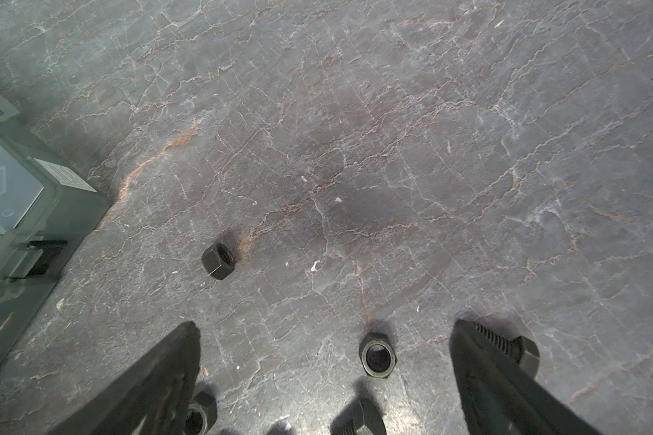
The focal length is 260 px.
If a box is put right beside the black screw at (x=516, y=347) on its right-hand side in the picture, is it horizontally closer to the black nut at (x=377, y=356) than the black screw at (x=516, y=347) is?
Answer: no
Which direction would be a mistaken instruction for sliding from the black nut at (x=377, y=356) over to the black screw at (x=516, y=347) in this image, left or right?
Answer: left
